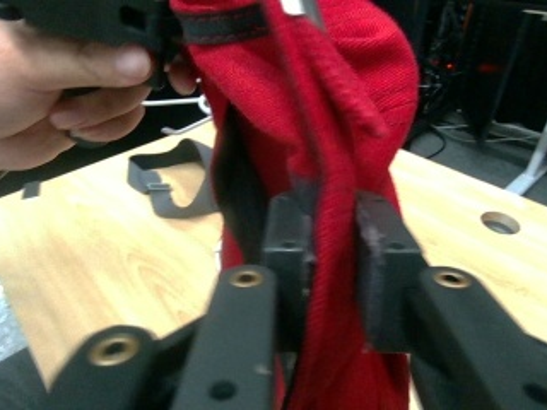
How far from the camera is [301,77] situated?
8.4 centimetres

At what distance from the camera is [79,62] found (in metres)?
0.145

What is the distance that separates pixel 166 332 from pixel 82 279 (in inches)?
5.28

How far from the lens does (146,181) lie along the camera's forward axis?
576 millimetres

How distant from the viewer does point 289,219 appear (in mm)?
89

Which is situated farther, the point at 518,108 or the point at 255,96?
the point at 518,108

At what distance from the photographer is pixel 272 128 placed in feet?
0.293

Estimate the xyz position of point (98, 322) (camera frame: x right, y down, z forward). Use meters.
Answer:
(-0.178, 0.119, 0.385)

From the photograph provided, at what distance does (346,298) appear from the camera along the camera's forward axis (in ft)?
0.293

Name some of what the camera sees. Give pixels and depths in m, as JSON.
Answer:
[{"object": "red cloth", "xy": [339, 103], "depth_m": 0.085}]

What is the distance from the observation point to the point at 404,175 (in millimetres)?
592

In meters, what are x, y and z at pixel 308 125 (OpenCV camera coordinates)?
(0.008, -0.019, 0.087)

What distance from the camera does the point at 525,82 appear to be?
185.0 cm

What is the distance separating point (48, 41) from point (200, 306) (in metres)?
0.305

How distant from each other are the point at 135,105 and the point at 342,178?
0.437ft

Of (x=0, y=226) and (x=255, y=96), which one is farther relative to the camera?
(x=0, y=226)

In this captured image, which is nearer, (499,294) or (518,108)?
(499,294)

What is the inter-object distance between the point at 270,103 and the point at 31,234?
52.2 cm
